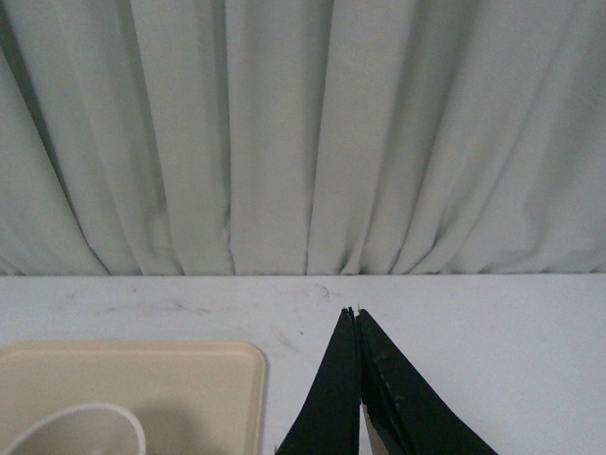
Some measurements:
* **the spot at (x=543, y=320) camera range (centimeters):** 48.7
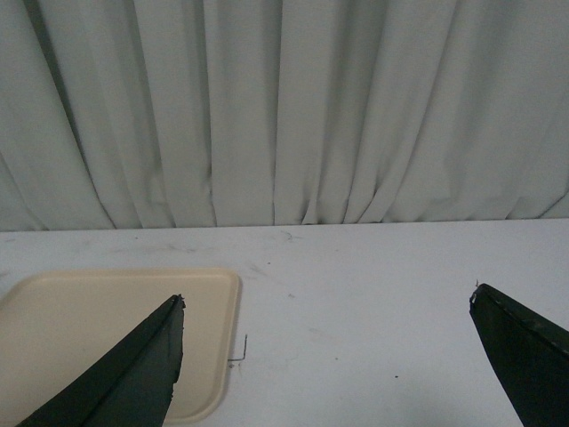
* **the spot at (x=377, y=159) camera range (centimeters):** 53.0
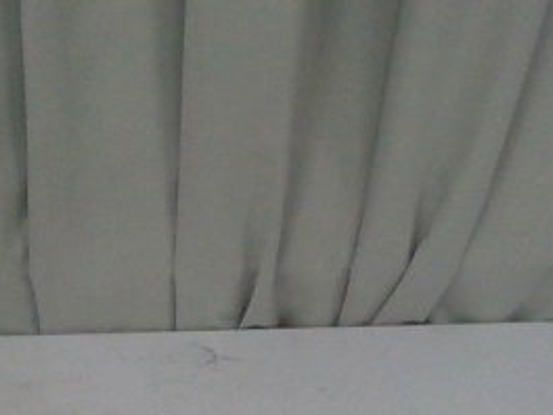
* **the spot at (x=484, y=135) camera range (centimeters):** 53.4
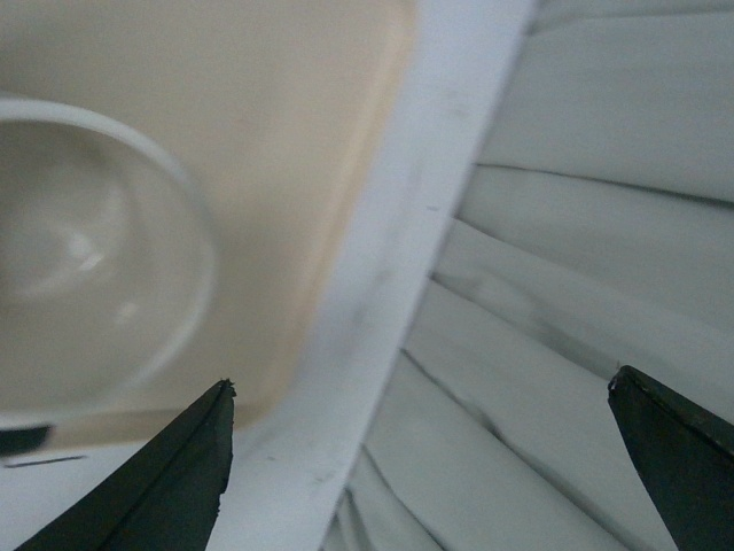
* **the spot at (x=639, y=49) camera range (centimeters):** 29.4
